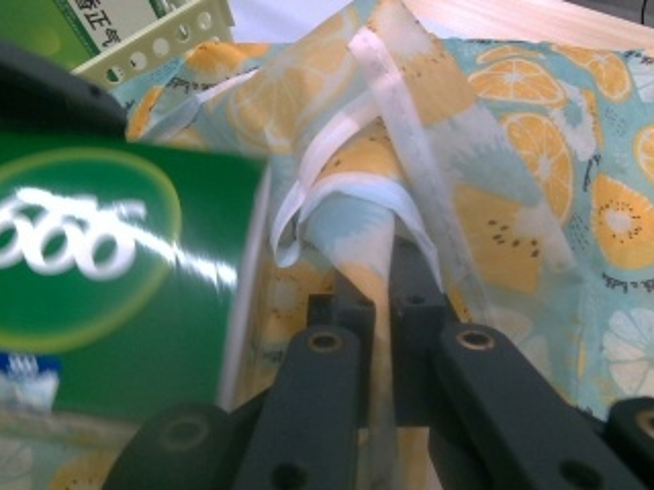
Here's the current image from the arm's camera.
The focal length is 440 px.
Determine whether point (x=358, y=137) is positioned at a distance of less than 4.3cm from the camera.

No

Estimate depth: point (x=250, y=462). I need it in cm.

4.9cm

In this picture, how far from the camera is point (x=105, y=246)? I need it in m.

0.101m

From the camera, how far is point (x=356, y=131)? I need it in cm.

10.0cm

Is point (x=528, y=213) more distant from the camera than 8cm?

Yes

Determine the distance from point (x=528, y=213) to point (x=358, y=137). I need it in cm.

5.0cm

